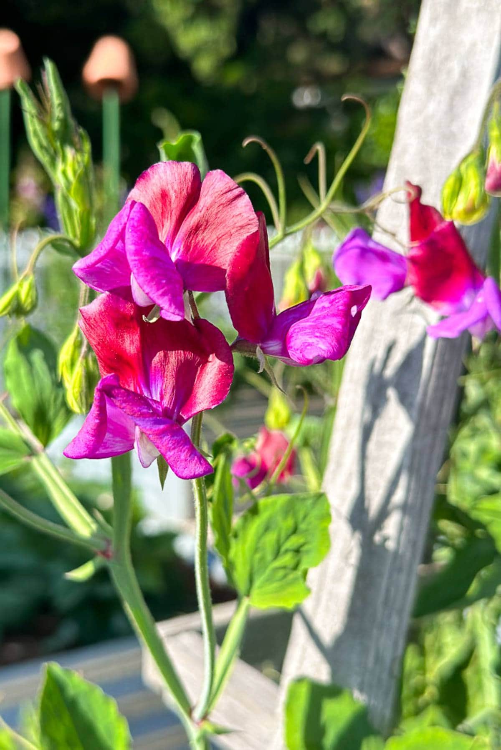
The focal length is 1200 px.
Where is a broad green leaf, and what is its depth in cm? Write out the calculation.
Location: (221, 505)
Endpoints: (221, 449), (228, 572)
Apparent span = √((228 − 221)² + (572 − 449)²) = 123 px
True span ≈ 3.7 cm
Distance from the camera = focal length × true span / apparent span = 1200 × 3.7 / 123 = 36.1 cm
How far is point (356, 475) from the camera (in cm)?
41.0
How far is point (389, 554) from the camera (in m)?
0.408
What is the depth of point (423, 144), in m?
0.401
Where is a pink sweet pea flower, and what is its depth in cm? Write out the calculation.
Location: (173, 238)
Endpoints: (92, 287), (246, 194)
Apparent span = √((246 − 92)² + (287 − 194)²) = 180 px
True span ≈ 4.3 cm
Distance from the camera = focal length × true span / apparent span = 1200 × 4.3 / 180 = 28.7 cm
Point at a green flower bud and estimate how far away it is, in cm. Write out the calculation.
Location: (62, 154)
Endpoints: (46, 59), (88, 247)
Apparent span = √((88 − 46)² + (247 − 59)²) = 193 px
True span ≈ 5.8 cm
Distance from the camera = focal length × true span / apparent span = 1200 × 5.8 / 193 = 36.1 cm
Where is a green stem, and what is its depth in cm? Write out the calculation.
Location: (203, 579)
Endpoints: (196, 415), (205, 714)
Apparent span = √((205 − 196)² + (714 − 415)²) = 299 px
True span ≈ 8.4 cm
Distance from the camera = focal length × true span / apparent span = 1200 × 8.4 / 299 = 33.7 cm
